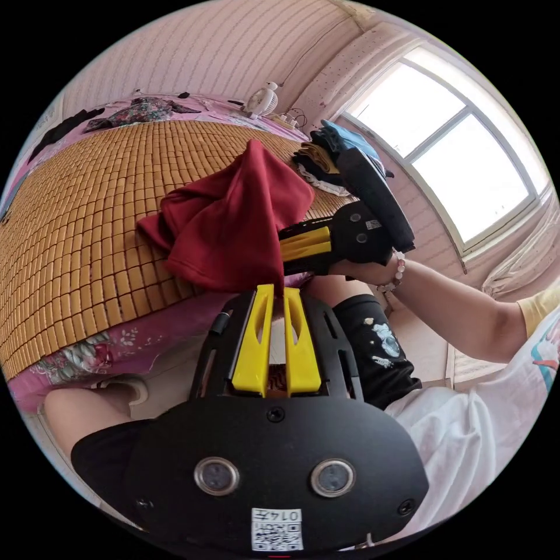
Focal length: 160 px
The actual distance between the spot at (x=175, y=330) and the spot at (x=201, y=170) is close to 43.1 centimetres.
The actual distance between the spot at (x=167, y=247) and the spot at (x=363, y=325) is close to 38.3 centimetres.
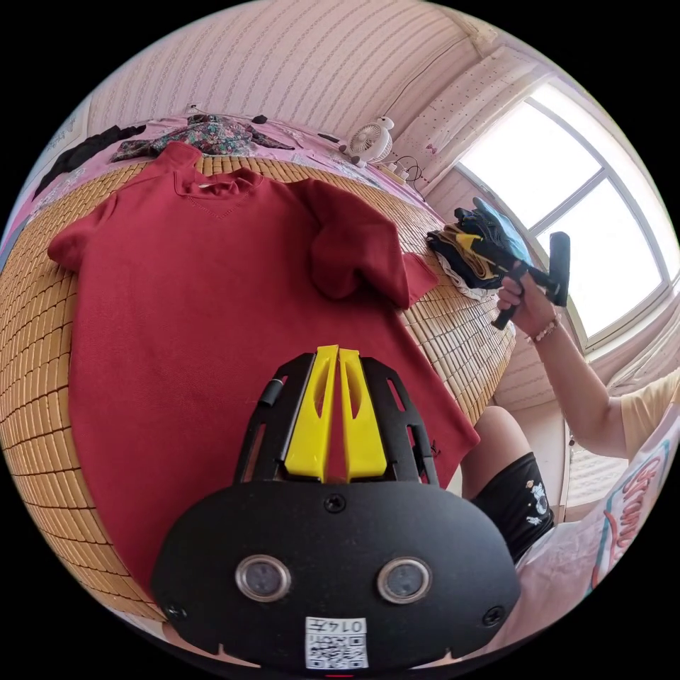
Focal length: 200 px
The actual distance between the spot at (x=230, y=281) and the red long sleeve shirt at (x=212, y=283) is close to 2.3 centimetres.
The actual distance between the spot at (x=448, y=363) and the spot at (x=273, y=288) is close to 35.4 centimetres.
